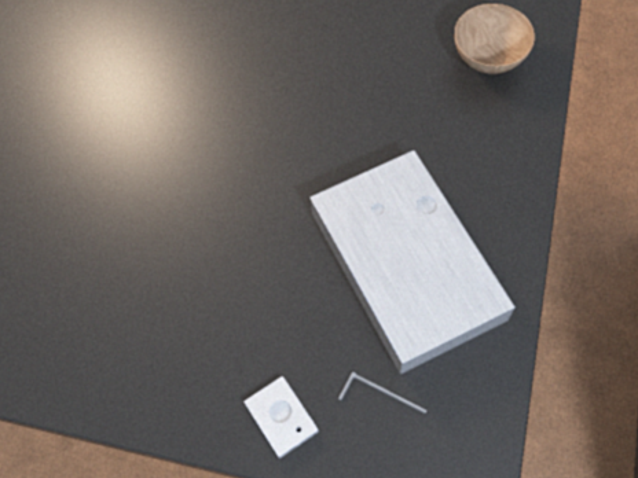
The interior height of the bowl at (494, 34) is 43 millimetres.
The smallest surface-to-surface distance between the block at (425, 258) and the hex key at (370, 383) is 22 millimetres.
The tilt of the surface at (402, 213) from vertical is 90°.
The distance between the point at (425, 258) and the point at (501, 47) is 332 millimetres.
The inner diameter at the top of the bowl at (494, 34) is 93 millimetres.
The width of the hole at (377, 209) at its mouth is 15 millimetres.
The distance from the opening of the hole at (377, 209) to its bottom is 3 millimetres.
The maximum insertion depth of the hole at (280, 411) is 7 millimetres.
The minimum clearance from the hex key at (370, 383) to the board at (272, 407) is 35 millimetres.
